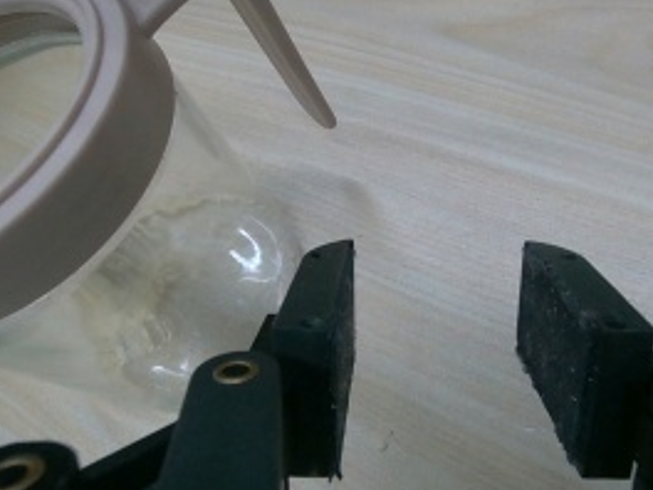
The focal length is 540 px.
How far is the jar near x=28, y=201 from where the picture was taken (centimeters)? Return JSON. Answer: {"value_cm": 9.0}
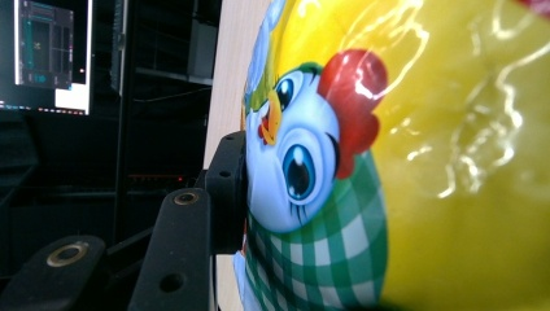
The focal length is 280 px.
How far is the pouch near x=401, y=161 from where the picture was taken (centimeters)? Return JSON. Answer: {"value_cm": 5.1}
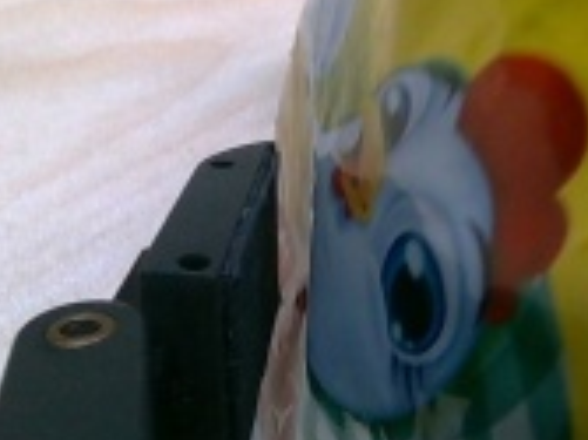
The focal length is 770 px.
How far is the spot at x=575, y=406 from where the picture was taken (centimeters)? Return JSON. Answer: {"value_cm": 5.4}
